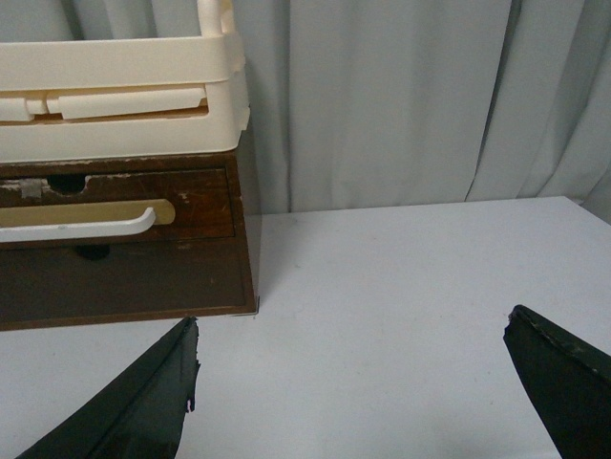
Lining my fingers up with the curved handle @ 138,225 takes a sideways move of 0.172m left.
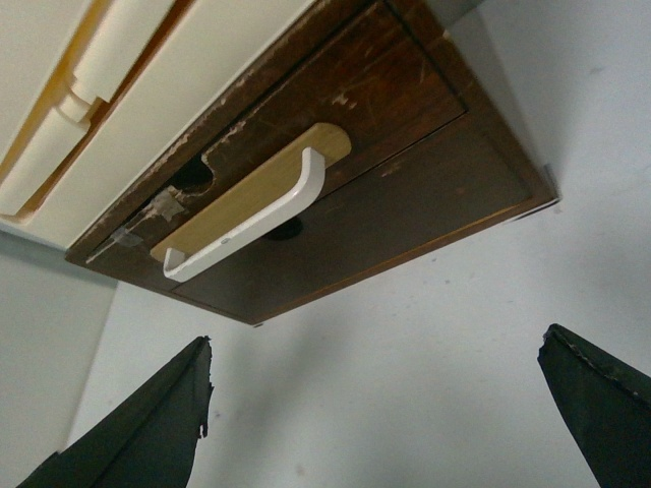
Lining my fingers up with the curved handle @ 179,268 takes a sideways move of 0.115m left.
